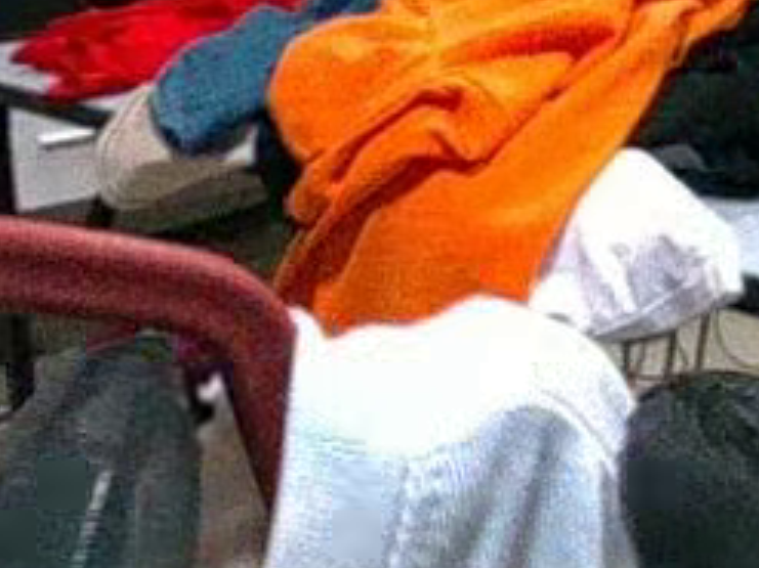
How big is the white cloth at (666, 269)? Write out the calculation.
Physical size ≈ 9.0 cm
Edges: (570, 221), (727, 299)
Apparent size = √((727 − 570)² + (299 − 221)²) = 175 px
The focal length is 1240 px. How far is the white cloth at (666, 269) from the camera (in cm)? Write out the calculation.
Distance = focal length × physical size / apparent size = 1240 × 9.0 / 175 = 63.8 cm
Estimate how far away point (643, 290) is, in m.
0.612
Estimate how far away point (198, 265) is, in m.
0.094
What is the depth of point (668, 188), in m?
0.617
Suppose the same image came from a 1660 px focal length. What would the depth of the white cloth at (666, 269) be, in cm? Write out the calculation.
Distance = focal length × physical size / apparent size = 1660 × 9.0 / 175 = 85.4 cm
